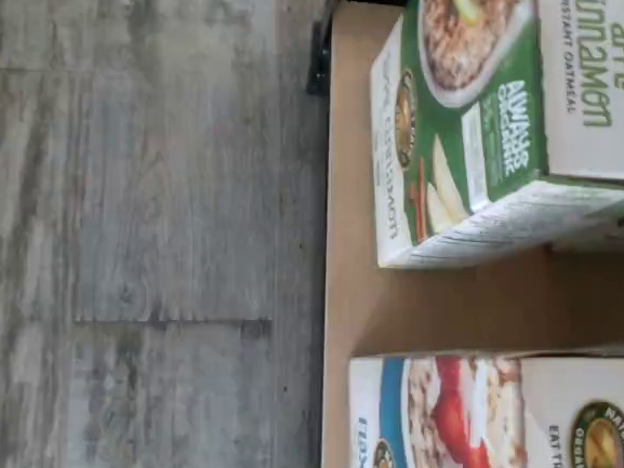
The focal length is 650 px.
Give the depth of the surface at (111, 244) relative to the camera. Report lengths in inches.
That's 18.0 in.
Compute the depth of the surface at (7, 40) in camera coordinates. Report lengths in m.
0.481 m or so.
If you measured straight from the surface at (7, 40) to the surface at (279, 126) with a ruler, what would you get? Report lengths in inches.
About 8.0 in.
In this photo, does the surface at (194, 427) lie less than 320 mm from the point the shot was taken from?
No.
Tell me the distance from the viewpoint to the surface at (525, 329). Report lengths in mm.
Approximately 392 mm.
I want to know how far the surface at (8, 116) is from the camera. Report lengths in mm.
Maybe 469 mm.
